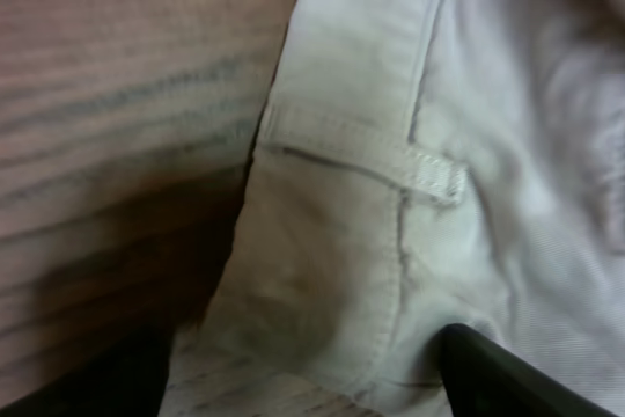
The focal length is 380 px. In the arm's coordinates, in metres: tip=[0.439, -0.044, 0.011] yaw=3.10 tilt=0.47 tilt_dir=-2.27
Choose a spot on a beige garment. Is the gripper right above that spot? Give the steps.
Beige garment: pixel (458, 203)
Spot straight below the gripper: (303, 345)
Gap right in the image ≈ 0.037 m
Gap up in the image ≈ 0.037 m
Image right, in the arm's axes = (cos(yaw), sin(yaw)) = (cos(3.10), sin(3.10)) = (-0.999, 0.042)
Image up, in the arm's axes = (-sin(yaw), cos(yaw)) = (-0.042, -0.999)
Move = gap right * image right + gap up * image up = 0.037 * (-0.999, 0.042) + 0.037 * (-0.042, -0.999) = (-0.039, -0.035) m
New position = tip + move = (0.439, -0.044) + (-0.039, -0.035) = (0.400, -0.079) m
Distance to move = sqrt((-0.039)^2 + (-0.035)^2) = 0.052 m
Lined up (within 0.02 m)? 0.052 >= 0.02, so no
